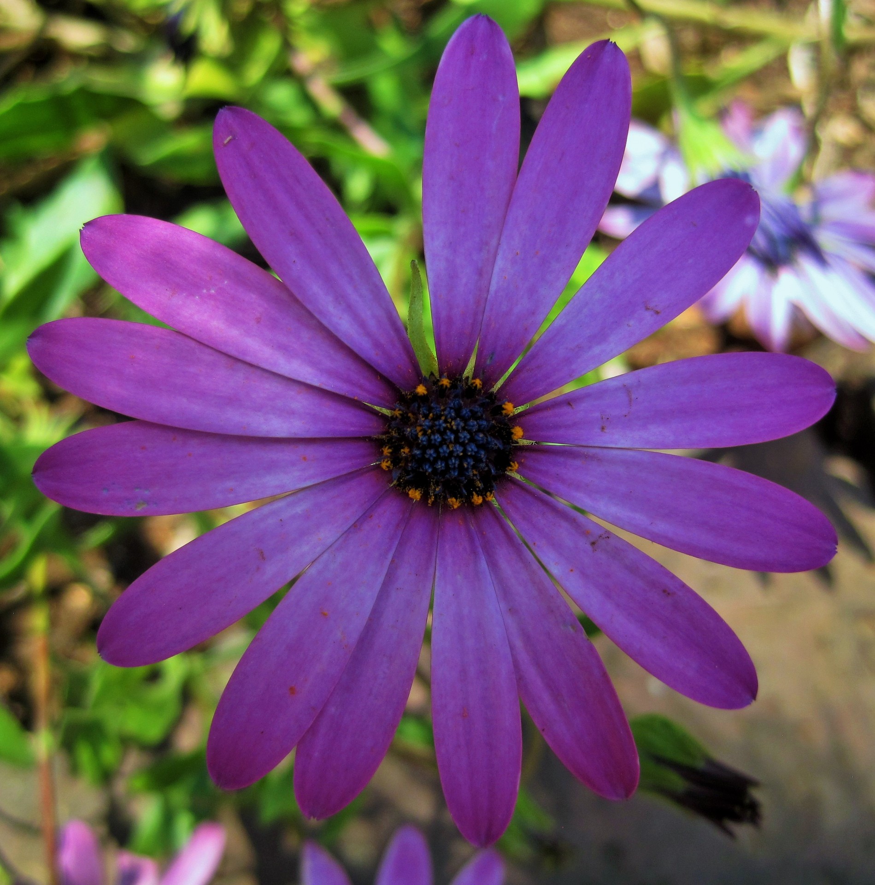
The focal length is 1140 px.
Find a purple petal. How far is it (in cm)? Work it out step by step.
Position in the image: (467, 179)
Edges: (451, 374), (483, 15)
Size in pixels = sqrt((483 - 451)^2 + (374 - 15)^2) = 360 px
Real size: about 3.0 cm
Distance from the camera = focal length * real size / size in pixels = 1140 * 3.0 / 360 = 9.5 cm
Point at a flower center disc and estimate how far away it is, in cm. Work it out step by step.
Position in the image: (449, 442)
Edges: (383, 459), (518, 427)
Size in pixels = sqrt((518 - 383)^2 + (459 - 427)^2) = 139 px
Real size: about 1.3 cm
Distance from the camera = focal length * real size / size in pixels = 1140 * 1.3 / 139 = 10.7 cm
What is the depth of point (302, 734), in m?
0.091
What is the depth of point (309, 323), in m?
0.097
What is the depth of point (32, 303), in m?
0.141
